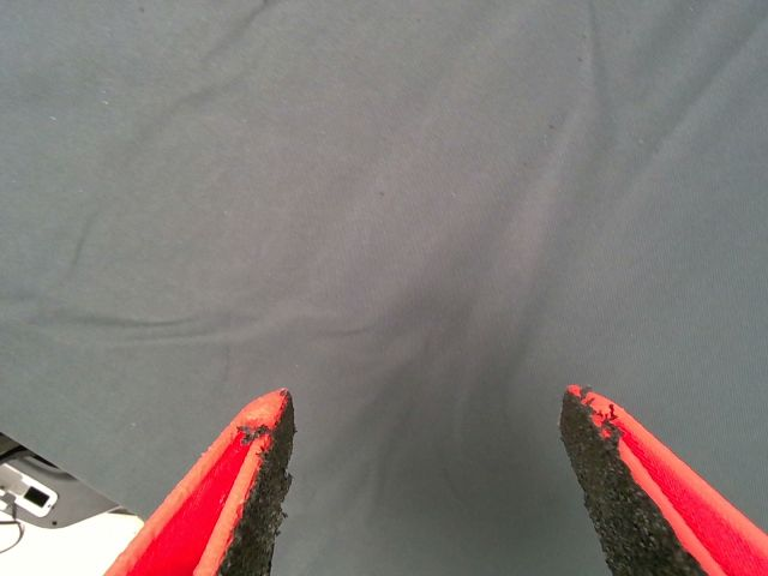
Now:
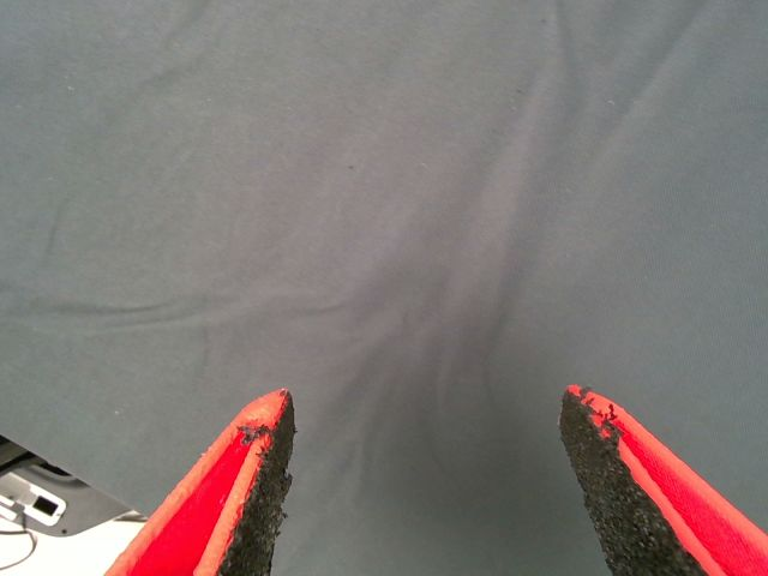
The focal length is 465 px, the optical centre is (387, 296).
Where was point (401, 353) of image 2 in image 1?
[421, 378]
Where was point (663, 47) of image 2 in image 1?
[694, 90]
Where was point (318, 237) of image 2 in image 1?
[345, 260]
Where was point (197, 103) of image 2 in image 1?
[231, 123]
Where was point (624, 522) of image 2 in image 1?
on the gripper
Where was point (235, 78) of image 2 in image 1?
[271, 100]
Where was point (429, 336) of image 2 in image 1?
[449, 363]
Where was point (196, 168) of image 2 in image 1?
[227, 187]
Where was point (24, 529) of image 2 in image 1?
[14, 519]
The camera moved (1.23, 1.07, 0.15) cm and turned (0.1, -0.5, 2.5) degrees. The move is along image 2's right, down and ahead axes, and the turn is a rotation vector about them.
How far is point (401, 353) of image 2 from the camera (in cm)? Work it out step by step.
In image 1: (421, 378)
Lens distortion: small
Without the rotation = (421, 378) rotated by (-0.1, 0.5, -2.5) degrees = (429, 377)
Shift in x = 429 − 401 = 28 px
Pixels from centre = 429 − 387 = 42 px
Depth = (focal length × move right − pixels from centre × move ahead) ÷ shift = (465 × 1.23 − 42 × 0.15) ÷ 28 = (571.95 − 6.3) ÷ 28 = 565.65 ÷ 28 = 20.2 cm
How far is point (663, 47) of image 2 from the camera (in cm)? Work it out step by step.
In image 1: (694, 90)
Lens distortion: small
Without the rotation = (694, 90) rotated by (-0.1, 0.5, -2.5) degrees = (690, 76)
Shift in y = 76 − 47 = 29 px
Pixels from centre = 76 − 296 = -220 px
Depth = (focal length × move down − pixels from centre × move ahead) ÷ shift = (465 × 1.07 − (-220) × 0.15) ÷ 29 = (497.55 − (-33)) ÷ 29 = 530.55 ÷ 29 = 18.3 cm
